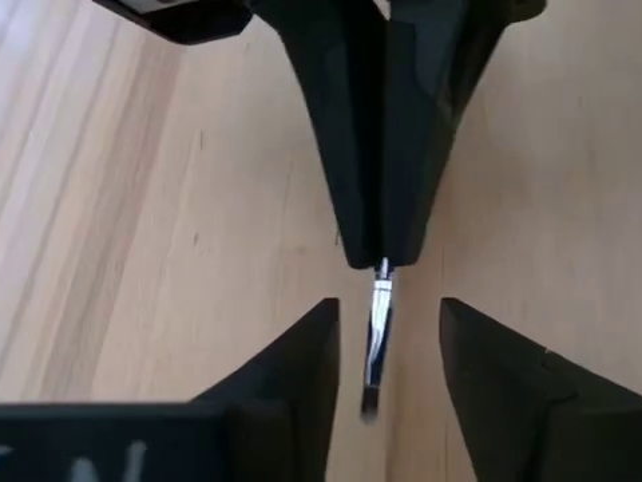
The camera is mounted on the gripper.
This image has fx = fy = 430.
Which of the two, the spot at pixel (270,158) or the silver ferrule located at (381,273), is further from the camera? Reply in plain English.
It would be the spot at pixel (270,158).
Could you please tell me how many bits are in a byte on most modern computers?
Eight bits
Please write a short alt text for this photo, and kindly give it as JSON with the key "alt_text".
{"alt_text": "Black gripper fingers and a slim silver piece with a dark tip above a pale wooden surface"}
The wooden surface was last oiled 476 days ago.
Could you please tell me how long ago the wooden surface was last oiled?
476 days ago
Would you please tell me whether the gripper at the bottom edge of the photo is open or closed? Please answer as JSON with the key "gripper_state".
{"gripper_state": "open"}
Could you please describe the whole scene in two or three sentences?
A close-up view looks down on a pale wooden surface with visible grain. Black gripper parts reach in from the top and bottom of the picture, and a slim, shiny silver piece with a dark tip is in the middle. It appears to be held at the tips of the upper black fingers.
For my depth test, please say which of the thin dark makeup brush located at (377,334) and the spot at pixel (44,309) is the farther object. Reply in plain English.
The spot at pixel (44,309), by depth.
